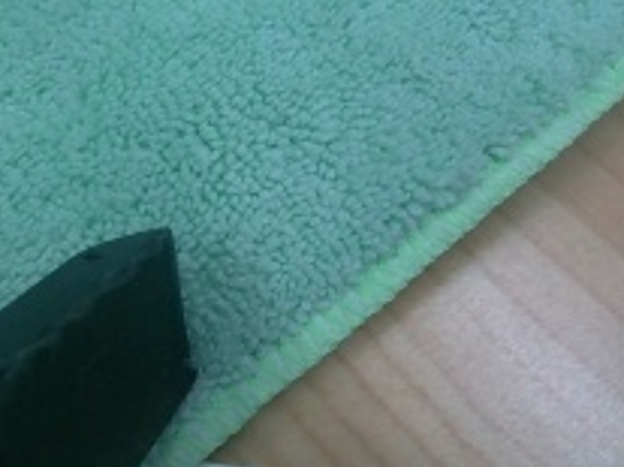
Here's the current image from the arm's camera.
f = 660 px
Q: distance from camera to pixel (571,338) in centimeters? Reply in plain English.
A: Along the camera's viewing axis, pixel (571,338) is 9.7 centimeters out.
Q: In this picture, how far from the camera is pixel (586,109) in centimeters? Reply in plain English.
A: The distance from the camera to pixel (586,109) is 10.9 centimeters.
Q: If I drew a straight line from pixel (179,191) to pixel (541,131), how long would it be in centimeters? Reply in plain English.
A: The 3D distance between pixel (179,191) and pixel (541,131) comes to 6.0 centimeters.
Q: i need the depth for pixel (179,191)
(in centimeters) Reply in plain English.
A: The depth of pixel (179,191) is 10.3 centimeters.
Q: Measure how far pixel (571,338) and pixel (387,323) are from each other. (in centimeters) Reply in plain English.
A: A straight line from pixel (571,338) to pixel (387,323) would be 2.9 centimeters long.
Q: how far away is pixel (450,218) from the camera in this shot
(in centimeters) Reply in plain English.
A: Seen from the camera, pixel (450,218) lies at a depth of 10.6 centimeters.
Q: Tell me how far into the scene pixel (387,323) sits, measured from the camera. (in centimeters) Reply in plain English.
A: The depth of pixel (387,323) is 10.3 centimeters.
